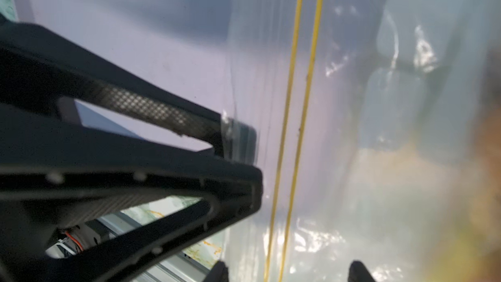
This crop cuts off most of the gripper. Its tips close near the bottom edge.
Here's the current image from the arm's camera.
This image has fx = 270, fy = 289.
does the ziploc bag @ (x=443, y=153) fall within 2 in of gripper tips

nope

